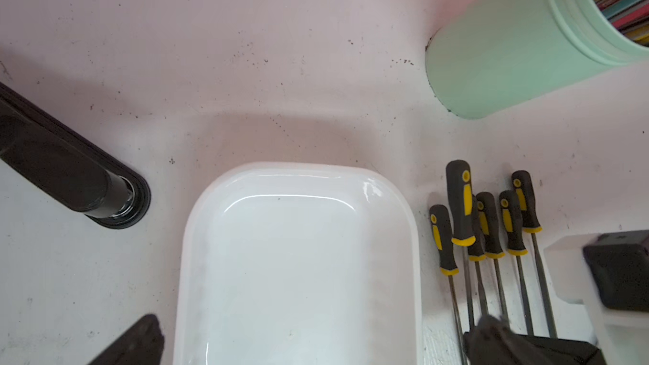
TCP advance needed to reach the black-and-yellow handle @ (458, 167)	17 cm
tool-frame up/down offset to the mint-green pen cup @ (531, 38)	up by 5 cm
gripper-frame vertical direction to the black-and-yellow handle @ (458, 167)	down
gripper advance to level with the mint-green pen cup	18 cm
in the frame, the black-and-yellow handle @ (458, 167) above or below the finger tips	above
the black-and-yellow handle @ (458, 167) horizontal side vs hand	right
